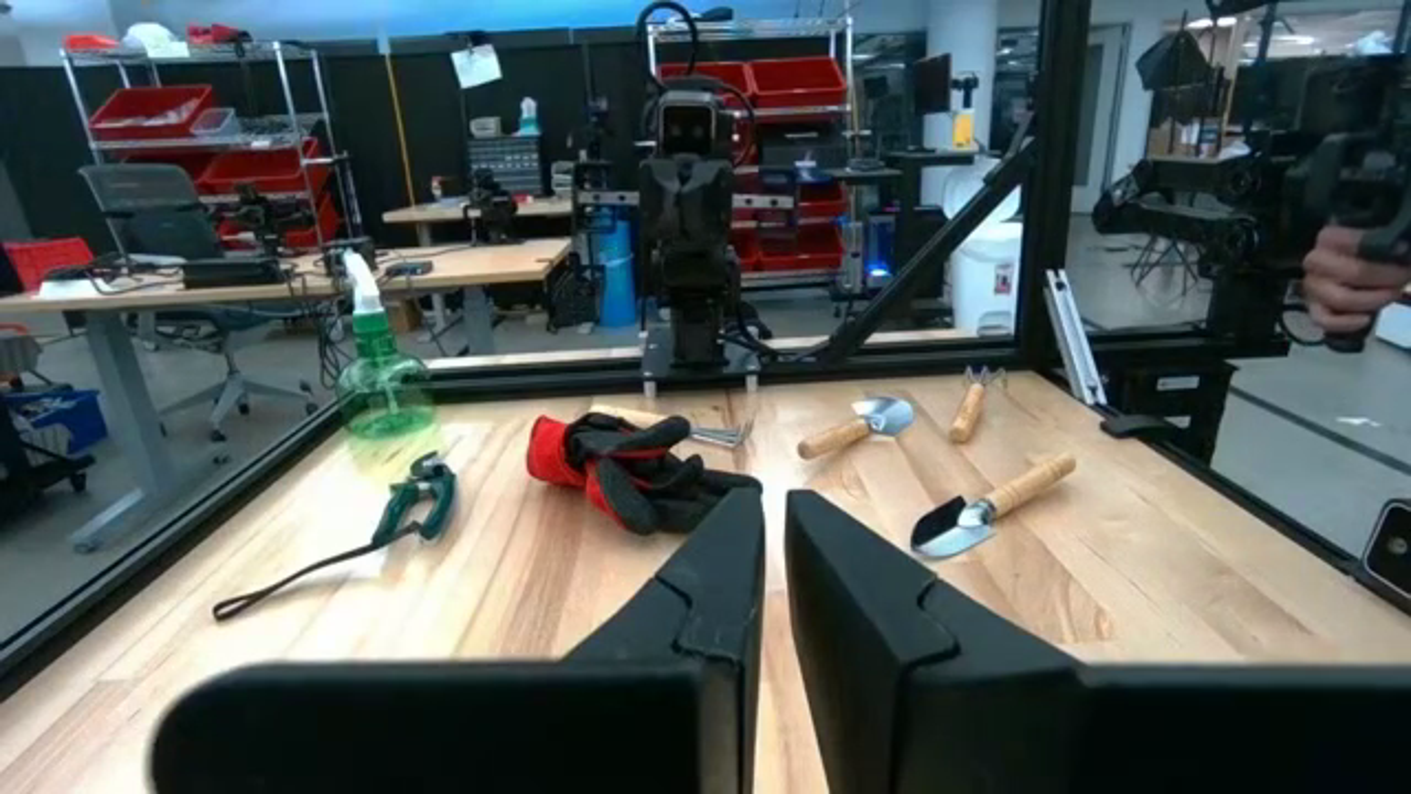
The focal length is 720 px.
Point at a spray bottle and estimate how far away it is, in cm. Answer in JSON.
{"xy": [384, 398], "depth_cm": 66.9}
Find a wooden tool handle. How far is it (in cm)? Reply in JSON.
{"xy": [962, 428], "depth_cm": 60.1}
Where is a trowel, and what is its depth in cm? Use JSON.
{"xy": [885, 411], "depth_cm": 64.4}
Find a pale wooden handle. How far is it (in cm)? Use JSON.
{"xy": [1030, 484], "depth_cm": 48.9}
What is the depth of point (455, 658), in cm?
37.3
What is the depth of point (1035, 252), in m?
0.736
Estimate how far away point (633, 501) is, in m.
0.464
